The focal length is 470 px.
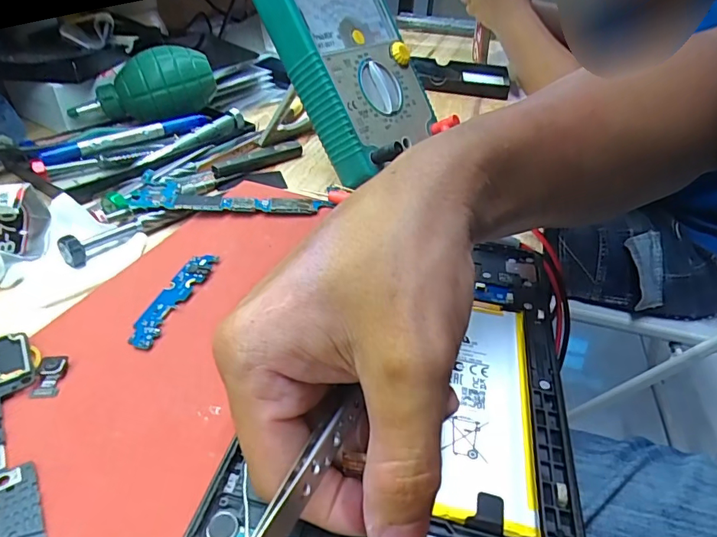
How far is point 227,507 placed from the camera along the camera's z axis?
0.156 m

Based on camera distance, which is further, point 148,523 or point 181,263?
point 181,263

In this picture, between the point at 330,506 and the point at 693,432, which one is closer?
the point at 330,506

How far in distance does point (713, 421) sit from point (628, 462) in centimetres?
95.9

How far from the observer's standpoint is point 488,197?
0.563 feet

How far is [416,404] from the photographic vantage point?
0.128 m

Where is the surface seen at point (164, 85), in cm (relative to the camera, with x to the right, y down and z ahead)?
(-16.3, -15.4, 39.5)

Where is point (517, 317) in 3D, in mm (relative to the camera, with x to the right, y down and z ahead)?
(81, 25, 240)

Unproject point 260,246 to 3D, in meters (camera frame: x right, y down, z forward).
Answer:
(-0.060, -0.013, 0.285)

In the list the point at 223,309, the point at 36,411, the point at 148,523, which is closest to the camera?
the point at 148,523

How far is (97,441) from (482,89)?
1.736 ft

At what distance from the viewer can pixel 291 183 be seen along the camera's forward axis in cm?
36.9

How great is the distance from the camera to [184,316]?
23.3 cm

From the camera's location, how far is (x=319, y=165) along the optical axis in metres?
0.396

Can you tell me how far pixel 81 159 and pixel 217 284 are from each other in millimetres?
195

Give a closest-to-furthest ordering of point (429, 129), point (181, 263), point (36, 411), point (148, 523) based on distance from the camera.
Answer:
point (148, 523), point (36, 411), point (181, 263), point (429, 129)

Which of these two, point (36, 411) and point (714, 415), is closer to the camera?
point (36, 411)

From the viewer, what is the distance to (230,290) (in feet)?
0.833

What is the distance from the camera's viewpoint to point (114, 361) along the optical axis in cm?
20.7

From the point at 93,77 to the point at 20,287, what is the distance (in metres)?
0.245

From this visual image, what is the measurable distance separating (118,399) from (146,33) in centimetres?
46.6

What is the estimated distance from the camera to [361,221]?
0.480 ft

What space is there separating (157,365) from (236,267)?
0.078m
